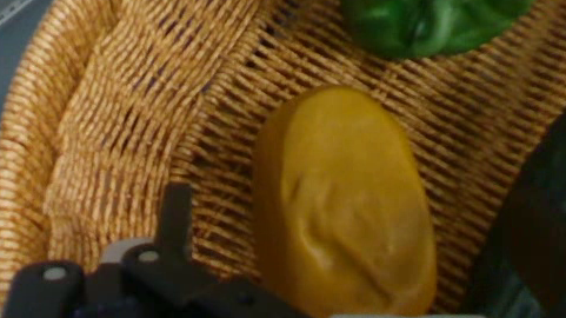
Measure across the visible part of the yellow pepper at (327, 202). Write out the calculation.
Actual span ≈ 5.5 cm
Opposite edges: (255, 206), (425, 198)
Span in the image = √((425 − 255)² + (206 − 198)²) = 170 px
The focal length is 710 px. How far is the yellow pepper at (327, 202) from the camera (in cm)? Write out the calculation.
Depth = focal length × actual span / span in the image = 710 × 5.5 / 170 = 23.0 cm
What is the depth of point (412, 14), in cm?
26.8
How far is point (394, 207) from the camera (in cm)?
21.8
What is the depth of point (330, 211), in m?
0.217
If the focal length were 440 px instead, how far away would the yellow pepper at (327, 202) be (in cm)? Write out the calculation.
Depth = focal length × actual span / span in the image = 440 × 5.5 / 170 = 14.2 cm
